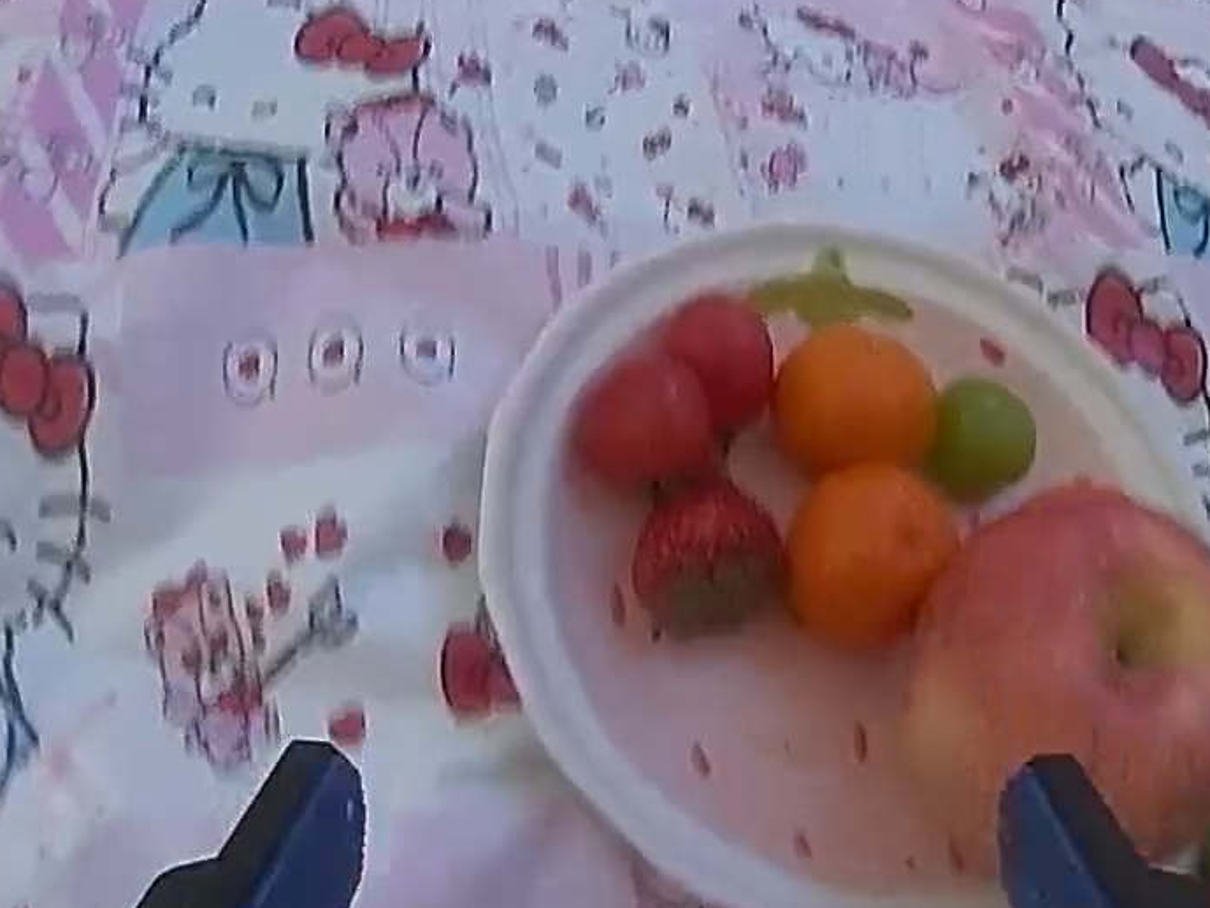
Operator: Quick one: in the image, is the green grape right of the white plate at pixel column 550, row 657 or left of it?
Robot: right
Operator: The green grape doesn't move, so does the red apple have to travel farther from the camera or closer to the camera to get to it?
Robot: farther
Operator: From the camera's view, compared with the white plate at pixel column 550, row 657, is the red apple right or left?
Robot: right
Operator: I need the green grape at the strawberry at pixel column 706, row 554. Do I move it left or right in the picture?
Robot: left
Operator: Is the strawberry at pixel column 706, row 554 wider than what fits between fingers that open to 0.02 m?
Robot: yes
